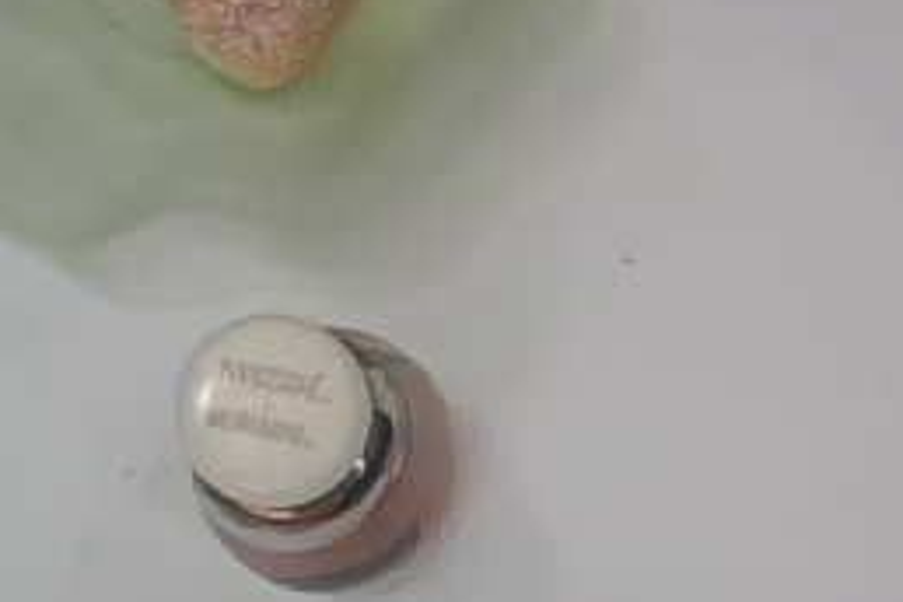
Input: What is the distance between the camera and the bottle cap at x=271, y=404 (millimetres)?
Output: That's 286 mm.
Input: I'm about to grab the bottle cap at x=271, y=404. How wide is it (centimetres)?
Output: Somewhere near 3.2 cm.
